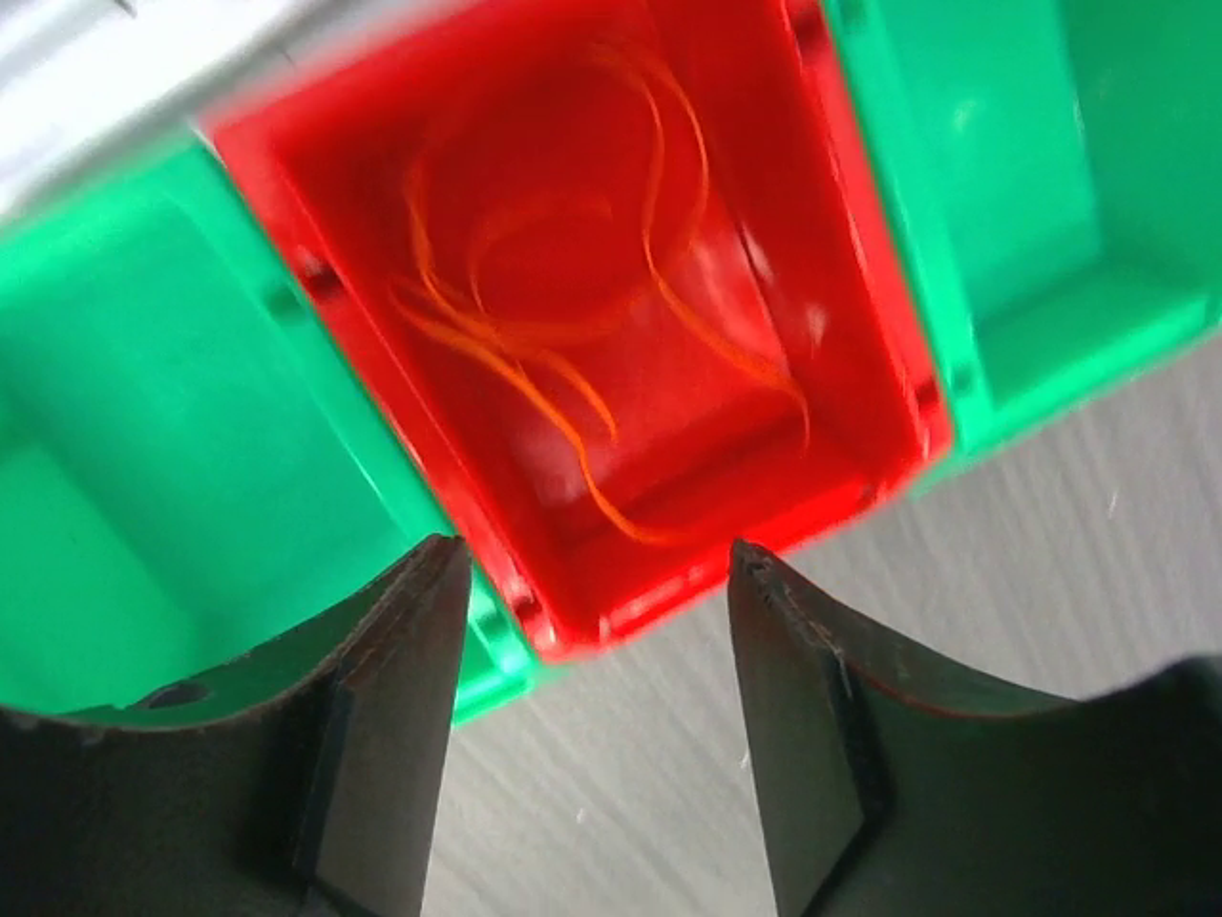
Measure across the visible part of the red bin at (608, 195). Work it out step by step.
Real span ≈ 11.8 cm
Edges: (378, 400), (861, 146)
Span in the image = √((861 − 378)² + (400 − 146)²) = 546 px
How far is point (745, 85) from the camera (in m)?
0.175
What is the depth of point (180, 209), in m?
0.143
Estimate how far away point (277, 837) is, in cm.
6.4
